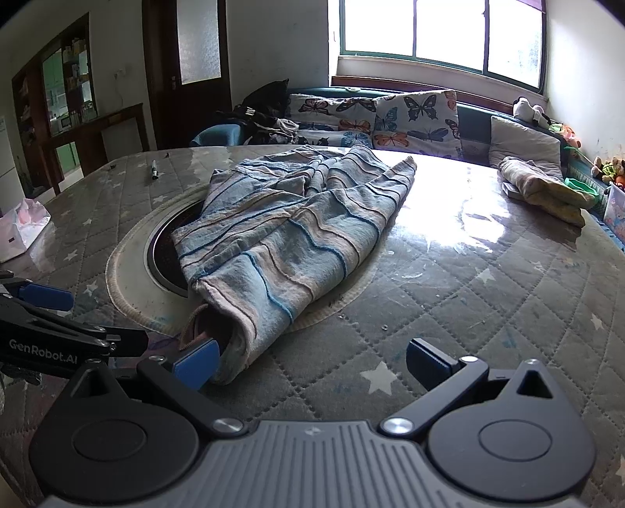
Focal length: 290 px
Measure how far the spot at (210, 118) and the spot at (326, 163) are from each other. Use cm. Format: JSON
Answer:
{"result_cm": 230.0}
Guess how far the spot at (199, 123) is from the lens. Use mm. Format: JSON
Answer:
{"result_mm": 2231}
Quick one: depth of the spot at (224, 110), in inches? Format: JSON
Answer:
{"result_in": 81.5}
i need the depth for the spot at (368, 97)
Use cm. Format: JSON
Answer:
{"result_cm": 166.5}
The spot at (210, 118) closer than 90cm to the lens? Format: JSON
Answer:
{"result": false}
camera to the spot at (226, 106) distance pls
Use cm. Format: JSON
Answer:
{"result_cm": 204.7}
